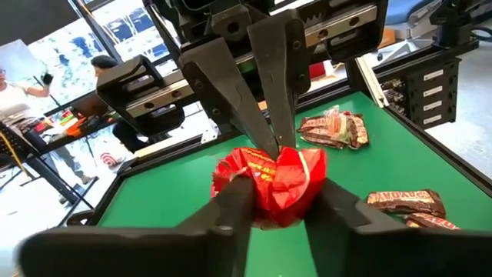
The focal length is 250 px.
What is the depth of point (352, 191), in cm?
38.8
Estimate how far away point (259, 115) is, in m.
0.129
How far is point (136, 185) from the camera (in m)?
0.679
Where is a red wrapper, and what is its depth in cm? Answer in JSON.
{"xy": [289, 177], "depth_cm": 8.5}
